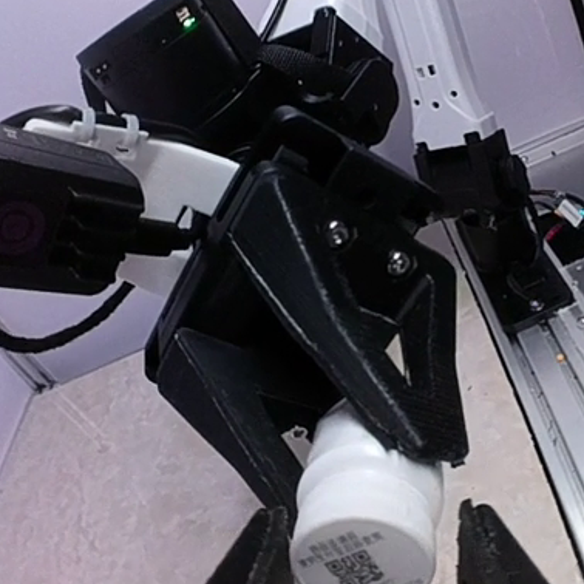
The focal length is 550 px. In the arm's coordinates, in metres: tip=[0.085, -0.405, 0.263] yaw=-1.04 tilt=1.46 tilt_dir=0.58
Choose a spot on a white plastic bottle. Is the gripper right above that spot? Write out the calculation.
White plastic bottle: at (362, 552)
Where the gripper would land: (373, 528)
Offset right in the picture ≈ 0.002 m
Offset up in the picture ≈ -0.009 m
Picture right, in the arm's axes = (cos(yaw), sin(yaw)) = (cos(-1.04), sin(-1.04)) = (0.506, -0.862)
Picture up, in the arm's axes = (-sin(yaw), cos(yaw)) = (0.862, 0.506)
Move = offset right · picture right + offset up · picture up = 0.002 · (0.506, -0.862) + (-0.009) · (0.862, 0.506) = (-0.007, -0.006) m
New position = tip + move = (0.085, -0.405) + (-0.007, -0.006) = (0.078, -0.411) m
Distance to move = √((-0.007)² + (-0.006)²) = 0.009 m
Lined up (within 0.02 m)? 0.009 < 0.02, so yes
